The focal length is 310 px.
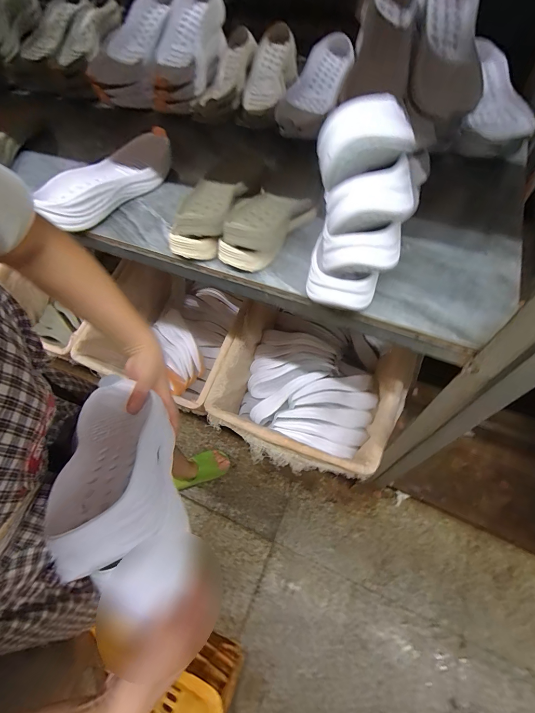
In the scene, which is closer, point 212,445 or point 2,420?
point 2,420

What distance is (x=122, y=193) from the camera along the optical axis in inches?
23.09

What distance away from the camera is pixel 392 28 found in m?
0.587

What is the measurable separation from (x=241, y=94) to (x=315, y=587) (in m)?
1.399

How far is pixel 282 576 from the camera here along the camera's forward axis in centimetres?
104.5

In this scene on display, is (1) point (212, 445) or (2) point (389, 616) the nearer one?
(2) point (389, 616)

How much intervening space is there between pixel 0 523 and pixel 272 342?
2.688 ft

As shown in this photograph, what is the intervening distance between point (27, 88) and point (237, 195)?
88.1 cm

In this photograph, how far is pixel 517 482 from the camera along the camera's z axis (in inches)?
45.35

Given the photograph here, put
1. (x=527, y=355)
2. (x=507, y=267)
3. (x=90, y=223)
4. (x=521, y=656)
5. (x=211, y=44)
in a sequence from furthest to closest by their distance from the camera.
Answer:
1. (x=521, y=656)
2. (x=211, y=44)
3. (x=90, y=223)
4. (x=507, y=267)
5. (x=527, y=355)

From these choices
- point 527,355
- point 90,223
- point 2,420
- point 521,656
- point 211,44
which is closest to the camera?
point 2,420

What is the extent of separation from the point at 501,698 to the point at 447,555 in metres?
0.344

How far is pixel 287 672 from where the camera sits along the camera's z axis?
0.928m

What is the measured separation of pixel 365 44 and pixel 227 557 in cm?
144.0

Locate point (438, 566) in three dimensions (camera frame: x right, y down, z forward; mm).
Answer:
(569, 701, 1047)

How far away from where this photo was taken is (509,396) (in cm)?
47.4

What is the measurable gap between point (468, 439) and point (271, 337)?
0.921 m

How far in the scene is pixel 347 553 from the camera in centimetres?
107.1

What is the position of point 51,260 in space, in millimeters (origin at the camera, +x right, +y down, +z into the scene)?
(-269, -120, 391)

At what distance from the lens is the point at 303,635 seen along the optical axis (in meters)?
0.965

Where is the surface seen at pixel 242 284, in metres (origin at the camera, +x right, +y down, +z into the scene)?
(-0.038, -0.110, 0.477)

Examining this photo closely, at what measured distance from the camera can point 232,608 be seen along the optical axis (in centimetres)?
101.0

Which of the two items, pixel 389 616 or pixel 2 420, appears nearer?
pixel 2 420
